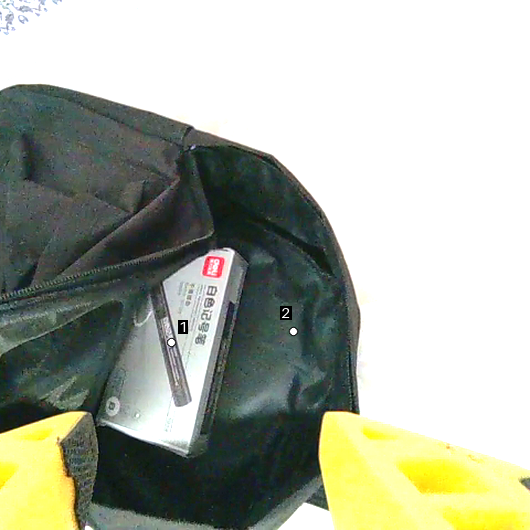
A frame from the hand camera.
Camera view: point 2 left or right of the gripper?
right
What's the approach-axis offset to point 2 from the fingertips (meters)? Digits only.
0.201
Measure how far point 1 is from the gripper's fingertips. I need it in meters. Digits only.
0.232
